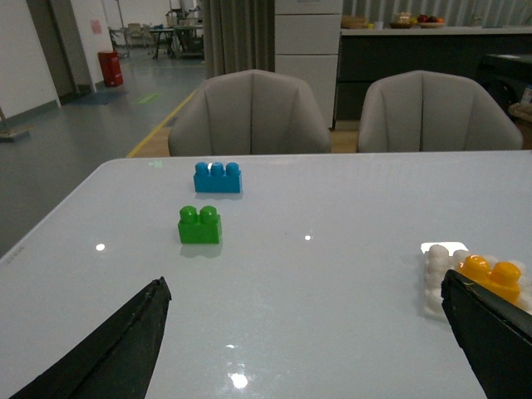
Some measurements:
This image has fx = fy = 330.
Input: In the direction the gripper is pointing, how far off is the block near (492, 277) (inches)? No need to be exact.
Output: About 9 in.
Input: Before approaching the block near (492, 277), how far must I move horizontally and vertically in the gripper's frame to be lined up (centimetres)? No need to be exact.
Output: 26 cm right / 20 cm down.
